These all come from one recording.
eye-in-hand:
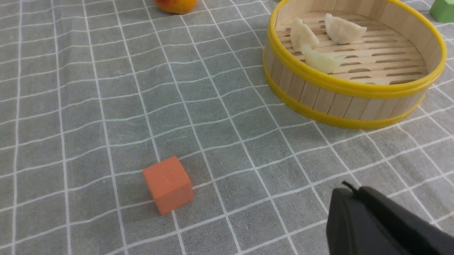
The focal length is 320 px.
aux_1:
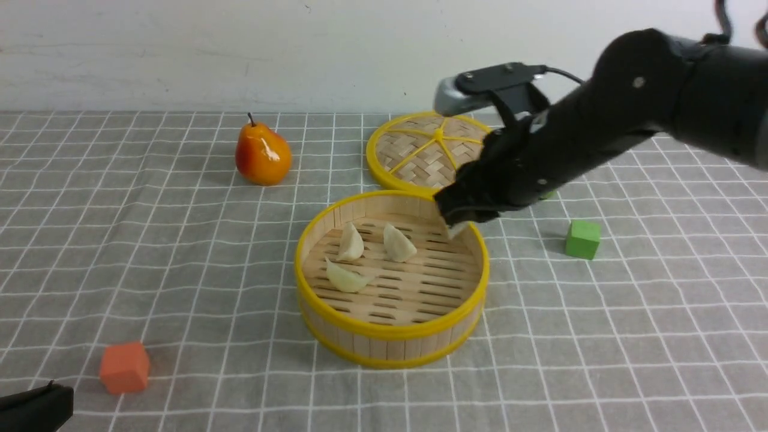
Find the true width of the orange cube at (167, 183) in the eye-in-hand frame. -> Approximately 1.5 inches.
